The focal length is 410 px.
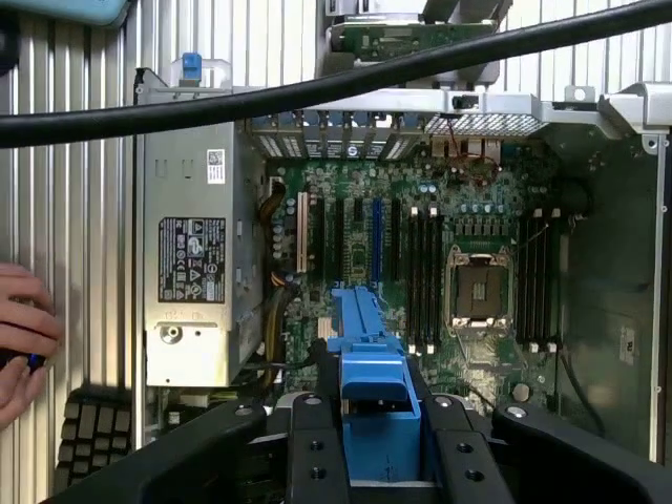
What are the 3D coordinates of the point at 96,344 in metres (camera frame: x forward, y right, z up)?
(0.481, -0.281, -0.104)

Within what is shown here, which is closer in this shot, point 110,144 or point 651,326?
point 651,326

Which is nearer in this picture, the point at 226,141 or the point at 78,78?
the point at 226,141

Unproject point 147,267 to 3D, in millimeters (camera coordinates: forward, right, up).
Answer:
(310, -142, -8)

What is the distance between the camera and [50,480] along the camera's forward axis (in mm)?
480

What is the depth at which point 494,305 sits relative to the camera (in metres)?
0.463

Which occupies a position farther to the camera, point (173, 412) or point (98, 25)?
point (98, 25)

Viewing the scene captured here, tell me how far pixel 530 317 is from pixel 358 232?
216 mm

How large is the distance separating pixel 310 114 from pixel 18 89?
0.377 metres

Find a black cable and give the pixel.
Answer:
(315, 89)

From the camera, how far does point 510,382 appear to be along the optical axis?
1.535 ft

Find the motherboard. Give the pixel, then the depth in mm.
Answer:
(420, 263), 460 mm

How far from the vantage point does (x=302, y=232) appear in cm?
44.7

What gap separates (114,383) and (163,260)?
26.1cm

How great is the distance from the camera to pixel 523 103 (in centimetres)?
30.9

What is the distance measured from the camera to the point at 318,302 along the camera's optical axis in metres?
0.463

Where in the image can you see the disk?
(373, 382)

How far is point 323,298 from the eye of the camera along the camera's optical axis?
463 mm

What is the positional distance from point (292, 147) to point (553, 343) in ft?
1.155

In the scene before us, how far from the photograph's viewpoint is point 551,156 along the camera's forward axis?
46.4 cm
